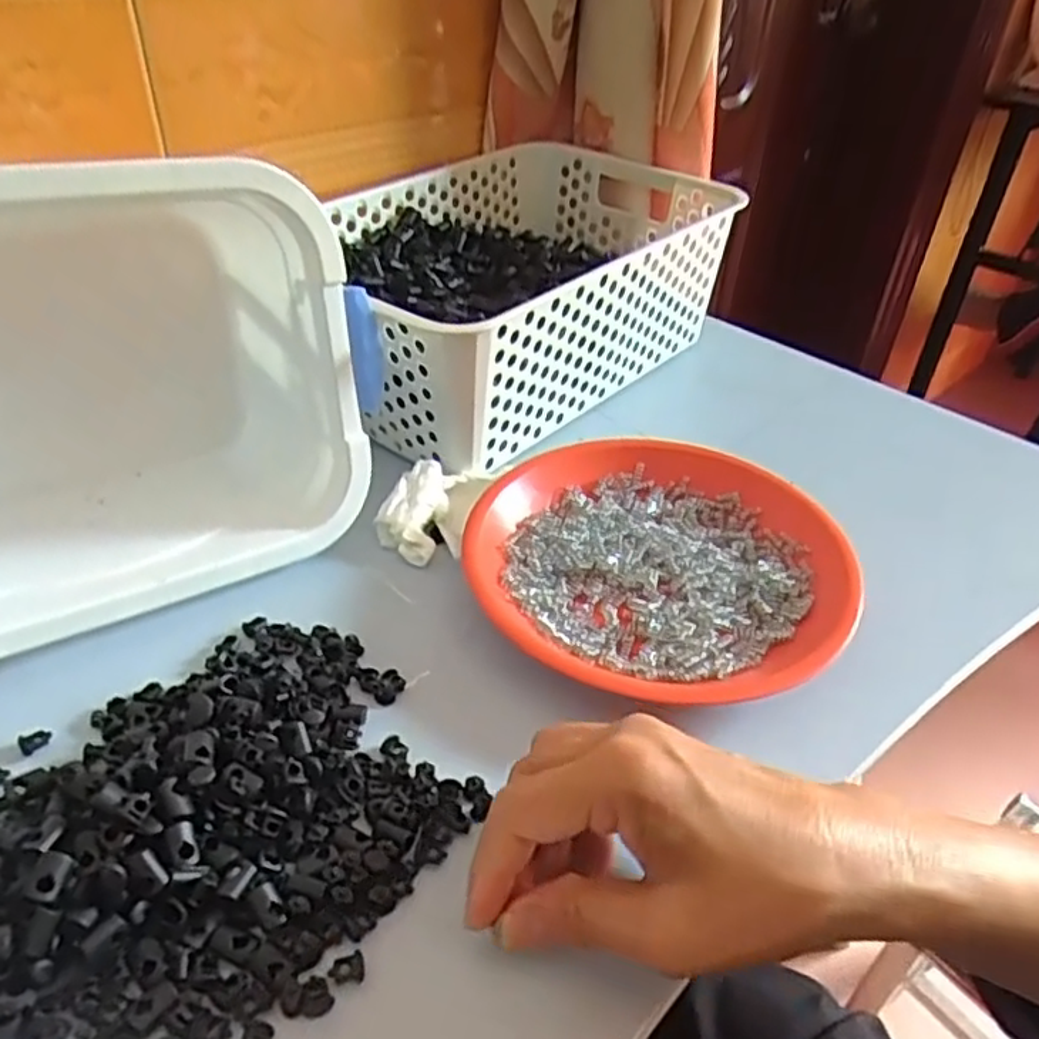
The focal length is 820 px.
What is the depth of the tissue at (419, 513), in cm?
46.5
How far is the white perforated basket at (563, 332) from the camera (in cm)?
57.9
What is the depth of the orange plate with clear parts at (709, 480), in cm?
43.6
